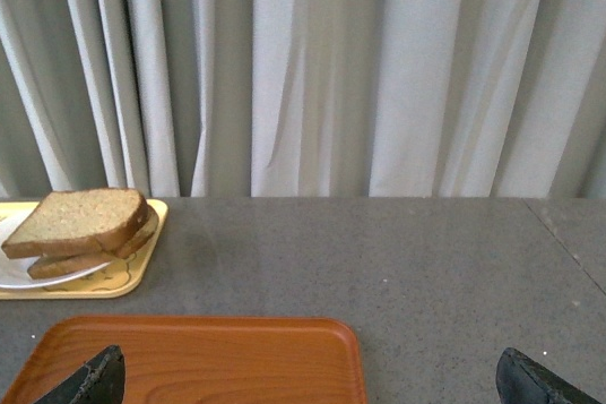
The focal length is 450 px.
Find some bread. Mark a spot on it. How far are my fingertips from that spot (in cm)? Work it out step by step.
Where the fingertips would meet: at (309, 360), depth: about 10.0 cm
Bread: at (94, 220), depth: about 50.0 cm
Ahead = object depth - fingertip depth = 50.0 - 10.0 = 40.0 cm
Right of the fingertips: about -20.8 cm
Down from the fingertips: about -6.6 cm
Distance = sqrt(ahead^2 + right^2 + down^2) = sqrt(40.0^2 + (-20.8)^2 + (-6.6)^2) = 45.6 cm
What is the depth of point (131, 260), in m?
0.564
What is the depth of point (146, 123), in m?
0.649
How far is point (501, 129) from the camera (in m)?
0.614
